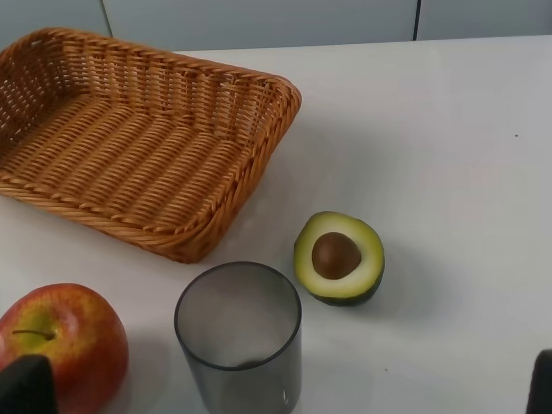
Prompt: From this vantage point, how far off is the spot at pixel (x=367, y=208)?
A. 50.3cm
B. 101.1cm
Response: A. 50.3cm

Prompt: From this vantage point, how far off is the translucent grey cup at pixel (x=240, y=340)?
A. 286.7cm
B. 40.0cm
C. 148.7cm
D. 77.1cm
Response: B. 40.0cm

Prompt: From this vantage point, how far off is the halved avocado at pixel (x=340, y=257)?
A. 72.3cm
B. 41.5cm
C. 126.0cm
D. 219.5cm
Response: B. 41.5cm

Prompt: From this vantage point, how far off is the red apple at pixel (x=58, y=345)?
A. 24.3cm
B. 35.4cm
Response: B. 35.4cm

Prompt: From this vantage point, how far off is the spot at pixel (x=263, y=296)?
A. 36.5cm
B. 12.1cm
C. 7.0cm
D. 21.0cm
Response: A. 36.5cm

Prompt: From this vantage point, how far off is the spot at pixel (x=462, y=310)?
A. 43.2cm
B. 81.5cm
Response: A. 43.2cm

